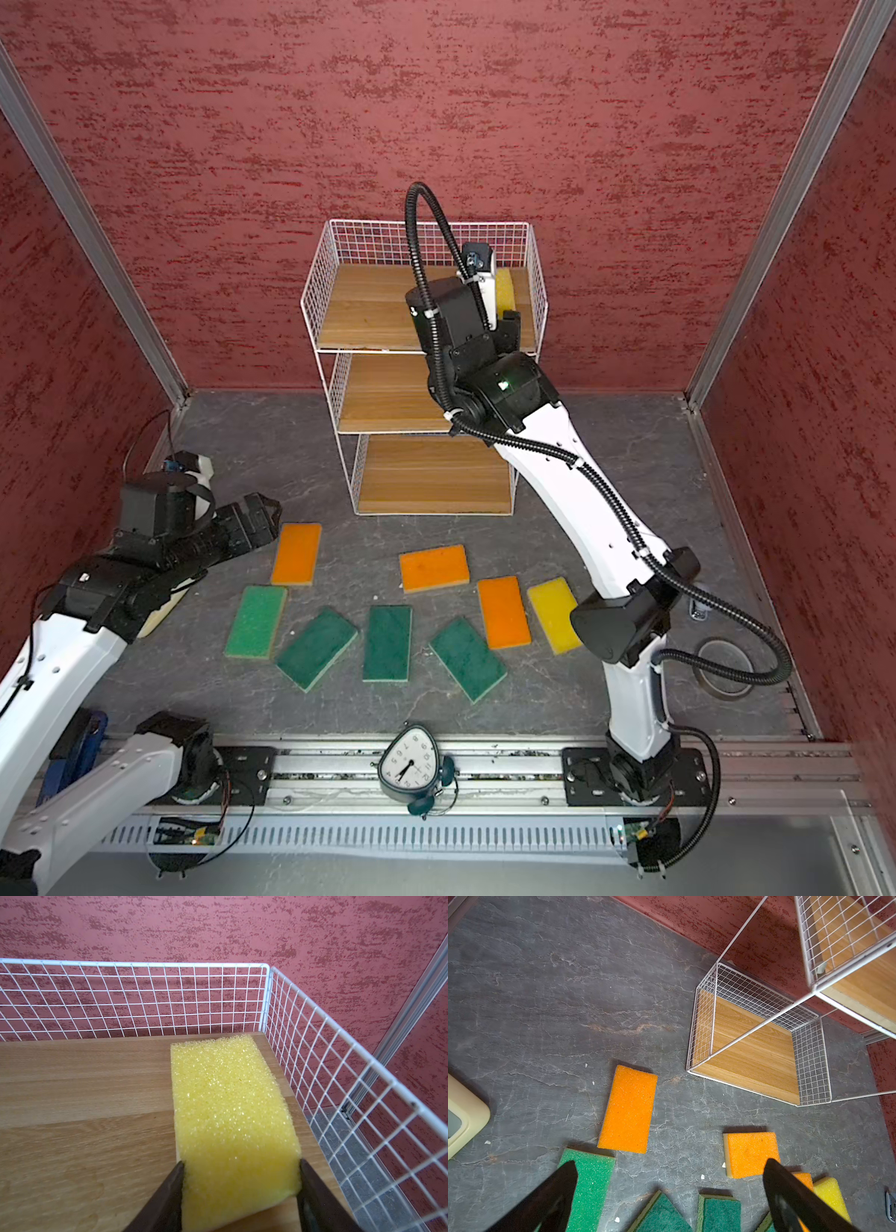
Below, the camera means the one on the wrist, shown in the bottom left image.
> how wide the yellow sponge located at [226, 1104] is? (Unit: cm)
6.2 centimeters
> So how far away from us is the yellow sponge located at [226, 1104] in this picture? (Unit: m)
0.111 meters
